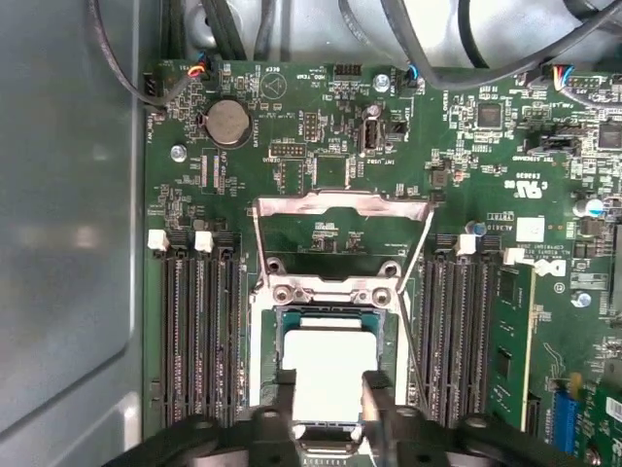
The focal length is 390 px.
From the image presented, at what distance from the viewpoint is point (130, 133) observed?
0.572 feet

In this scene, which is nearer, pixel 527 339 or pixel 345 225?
pixel 527 339

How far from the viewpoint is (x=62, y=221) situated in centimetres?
12.9

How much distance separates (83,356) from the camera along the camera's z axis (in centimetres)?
14.3

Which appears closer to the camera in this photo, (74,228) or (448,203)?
(74,228)

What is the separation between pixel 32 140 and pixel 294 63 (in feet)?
0.376

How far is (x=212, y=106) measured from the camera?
0.177 meters

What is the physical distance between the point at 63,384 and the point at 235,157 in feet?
0.376

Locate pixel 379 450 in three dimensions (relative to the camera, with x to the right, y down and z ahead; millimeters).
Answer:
(20, 61, 109)

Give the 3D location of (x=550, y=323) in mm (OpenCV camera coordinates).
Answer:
(117, 42, 187)

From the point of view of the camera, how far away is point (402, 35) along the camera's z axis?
0.137 m

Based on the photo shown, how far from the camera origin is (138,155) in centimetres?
18.0

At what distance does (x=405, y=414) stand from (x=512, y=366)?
0.078m

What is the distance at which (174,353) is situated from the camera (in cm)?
18.6

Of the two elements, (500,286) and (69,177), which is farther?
(500,286)

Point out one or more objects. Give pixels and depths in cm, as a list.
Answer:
- open motherboard socket (329,293): 17.9 cm
- cpu (329,375): 17.5 cm

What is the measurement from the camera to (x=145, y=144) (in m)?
0.184

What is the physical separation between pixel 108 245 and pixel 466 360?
17.1 cm
